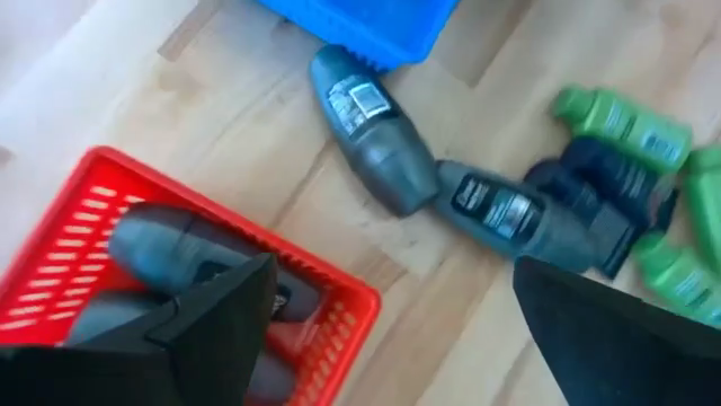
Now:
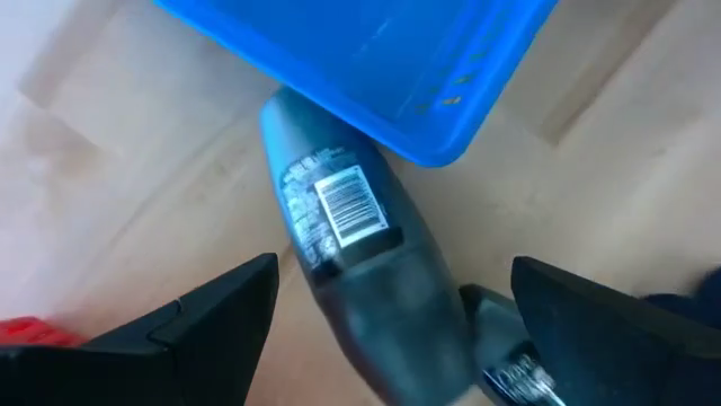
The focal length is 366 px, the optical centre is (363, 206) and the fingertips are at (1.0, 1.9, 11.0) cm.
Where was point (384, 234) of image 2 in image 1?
[388, 111]
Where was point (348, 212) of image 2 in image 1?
[369, 102]
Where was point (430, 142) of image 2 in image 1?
[408, 45]
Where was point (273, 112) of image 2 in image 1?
[317, 61]
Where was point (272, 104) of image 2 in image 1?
[316, 57]
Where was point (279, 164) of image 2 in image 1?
[324, 87]
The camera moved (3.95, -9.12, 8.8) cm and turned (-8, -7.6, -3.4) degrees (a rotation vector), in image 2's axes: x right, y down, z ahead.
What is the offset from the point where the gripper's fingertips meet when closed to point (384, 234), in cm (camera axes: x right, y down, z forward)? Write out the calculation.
Same point in image 1: (388, 111)
Lens distortion: small
With the camera's turn undone = (388, 111) rotated by (8, 7.6, 3.4) degrees = (448, 55)
Disparity in y = 55 - 234 = -179 px
Pixels from centre = 55 - 206 = -151 px
Depth = (focal length × move down - pixels from centre × move ahead) / disparity = (366 × (-9.12) - (-151) × 8.8) / (-179) = (-3337.92 - (-1328.8)) / (-179) = -2009.12 / (-179) = 11.2 cm
Right of the camera = (x - centre x) × depth / focal length = (384 - 363) × 11.2 / 366 = 0.6 cm
Down from the camera = (y - centre y) × depth / focal length = (234 - 206) × 11.2 / 366 = 0.9 cm
Offset = (right, down, depth) - fingertips = (0.6, 0.9, 11.2) - (1.0, 1.9, 11.0) = (-0.4, -1.0, 0.2) cm
Between the fingers? maybe
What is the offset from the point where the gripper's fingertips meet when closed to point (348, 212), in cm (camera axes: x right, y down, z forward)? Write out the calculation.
Same point in image 1: (369, 102)
Lens distortion: small
With the camera's turn undone = (369, 102) rotated by (8, 7.6, 3.4) degrees = (428, 44)
Disparity in y = 44 - 212 = -168 px
Pixels from centre = 44 - 206 = -162 px
Depth = (focal length × move down - pixels from centre × move ahead) / disparity = (366 × (-9.12) - (-162) × 8.8) / (-168) = (-3337.92 - (-1425.6)) / (-168) = -1912.32 / (-168) = 11.4 cm
Right of the camera = (x - centre x) × depth / focal length = (348 - 363) × 11.4 / 366 = -0.5 cm
Down from the camera = (y - centre y) × depth / focal length = (212 - 206) × 11.4 / 366 = 0.2 cm
Offset = (right, down, depth) - fingertips = (-0.5, 0.2, 11.4) - (1.0, 1.9, 11.0) = (-1.5, -1.7, 0.4) cm
Between the fingers? maybe
